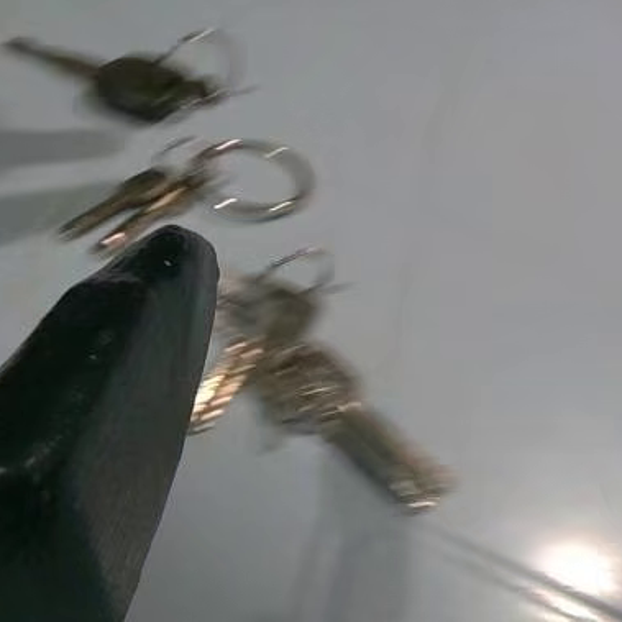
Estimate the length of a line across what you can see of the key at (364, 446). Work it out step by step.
Physical size ≈ 5.6 cm
Edge pixels: (273, 355), (426, 508)
Apparent size = √((426 - 273)² + (508 - 355)²) = 216 px
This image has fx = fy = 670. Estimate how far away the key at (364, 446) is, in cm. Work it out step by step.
Distance = focal length · physical size / apparent size = 670 · 5.6 / 216 = 17.4 cm
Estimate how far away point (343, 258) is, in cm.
21.5
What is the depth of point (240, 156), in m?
0.240
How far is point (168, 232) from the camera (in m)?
0.100
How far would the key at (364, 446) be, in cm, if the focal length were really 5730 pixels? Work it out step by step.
Distance = focal length · physical size / apparent size = 5730 · 5.6 / 216 = 148.6 cm
